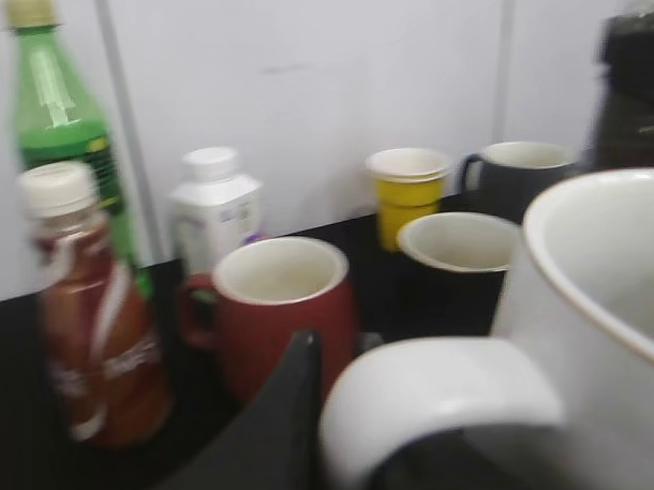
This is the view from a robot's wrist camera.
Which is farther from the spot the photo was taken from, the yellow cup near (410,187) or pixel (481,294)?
The yellow cup near (410,187)
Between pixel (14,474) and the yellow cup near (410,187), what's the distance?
13.6 inches
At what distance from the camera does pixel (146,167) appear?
17.8 inches
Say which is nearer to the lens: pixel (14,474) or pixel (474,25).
Pixel (14,474)
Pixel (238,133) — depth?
18.7 inches
